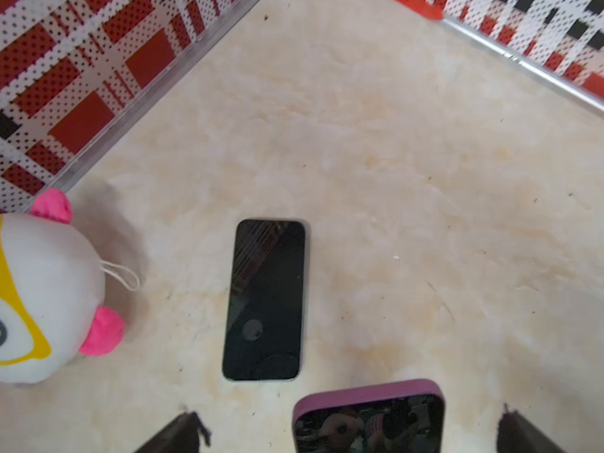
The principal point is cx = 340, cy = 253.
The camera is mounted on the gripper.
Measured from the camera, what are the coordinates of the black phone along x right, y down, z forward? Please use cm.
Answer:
(-8.2, 4.1, 30.5)
